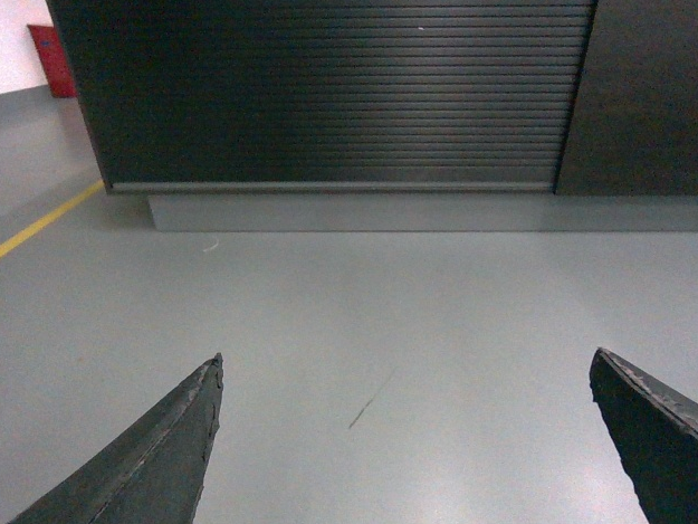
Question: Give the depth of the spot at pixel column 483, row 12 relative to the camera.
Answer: 109.7 centimetres

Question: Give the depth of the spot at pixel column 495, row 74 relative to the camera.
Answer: 117.9 centimetres

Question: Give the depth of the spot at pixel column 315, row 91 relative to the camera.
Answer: 122.1 centimetres

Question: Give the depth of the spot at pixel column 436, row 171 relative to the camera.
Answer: 131.8 centimetres

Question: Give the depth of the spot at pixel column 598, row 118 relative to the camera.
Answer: 119.5 centimetres

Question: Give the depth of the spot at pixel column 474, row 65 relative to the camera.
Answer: 117.3 centimetres

